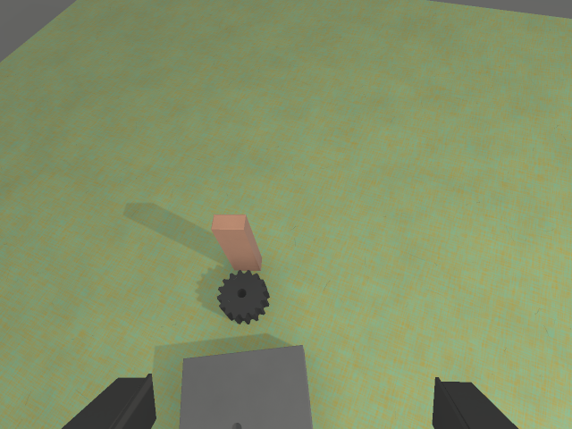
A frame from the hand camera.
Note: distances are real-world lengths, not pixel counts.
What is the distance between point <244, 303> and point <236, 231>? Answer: 8.2 centimeters.
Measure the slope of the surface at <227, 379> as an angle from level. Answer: 0 degrees.
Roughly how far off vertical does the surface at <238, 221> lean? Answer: 90 degrees.
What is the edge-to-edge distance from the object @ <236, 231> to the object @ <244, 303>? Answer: 0.8 centimeters.
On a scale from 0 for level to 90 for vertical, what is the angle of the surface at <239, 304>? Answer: 0 degrees.
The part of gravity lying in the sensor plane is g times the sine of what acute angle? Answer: 32 degrees.
